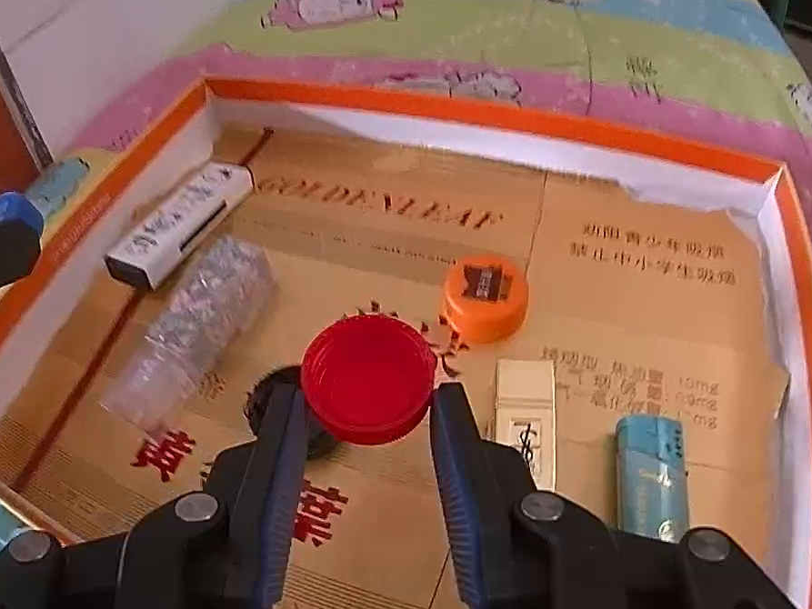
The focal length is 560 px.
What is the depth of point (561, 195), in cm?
24.1
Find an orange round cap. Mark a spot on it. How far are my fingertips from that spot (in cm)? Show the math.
Where the fingertips would meet: at (376, 410), depth ≈ 12.9 cm
Orange round cap: at (486, 292), depth ≈ 18.8 cm
Forward = object depth − fingertip depth = 18.8 − 12.9 = 5.9 cm
Right of the fingertips ≈ 3.8 cm
Down from the fingertips ≈ -2.4 cm
Straight-line distance = √(forward² + right² + down²) = √(5.9² + 3.8² + (-2.4)²) = 7.4 cm
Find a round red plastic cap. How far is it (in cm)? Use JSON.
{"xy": [369, 369], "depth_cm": 12.7}
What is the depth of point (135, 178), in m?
0.254
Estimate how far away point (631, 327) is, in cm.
18.8
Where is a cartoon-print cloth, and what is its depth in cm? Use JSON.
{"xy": [637, 37], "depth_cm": 35.8}
